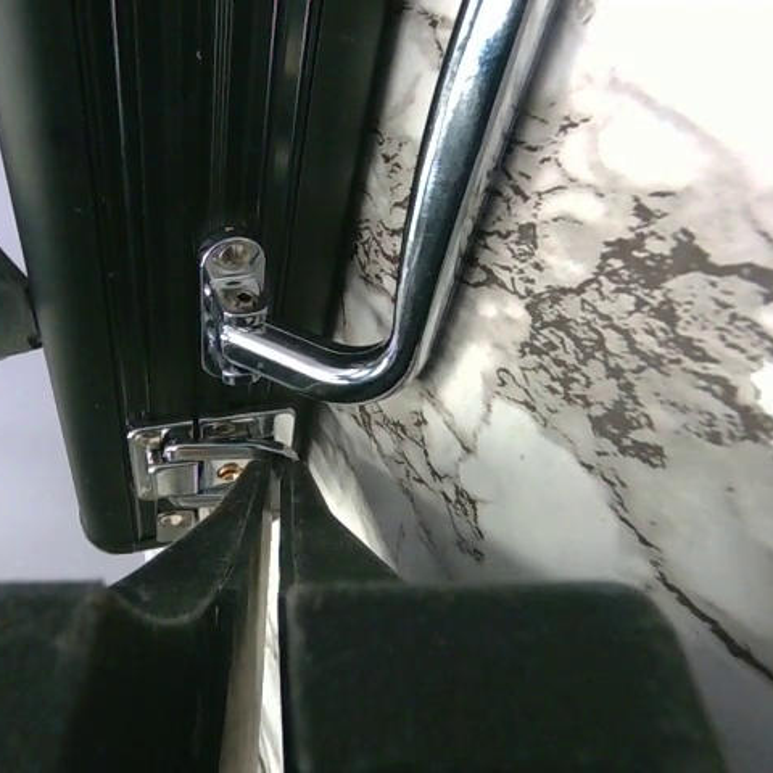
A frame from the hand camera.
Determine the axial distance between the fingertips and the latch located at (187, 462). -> 0.7 cm.
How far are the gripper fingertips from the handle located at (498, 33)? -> 10.3 cm.
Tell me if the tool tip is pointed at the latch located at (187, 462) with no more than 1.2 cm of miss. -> No.
